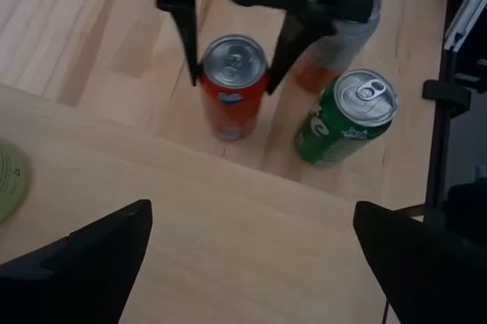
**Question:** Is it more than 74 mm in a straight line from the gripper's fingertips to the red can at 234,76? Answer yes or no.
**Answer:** yes

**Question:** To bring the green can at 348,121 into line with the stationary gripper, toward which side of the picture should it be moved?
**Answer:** left

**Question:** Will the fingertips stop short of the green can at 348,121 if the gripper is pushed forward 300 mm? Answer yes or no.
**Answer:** no

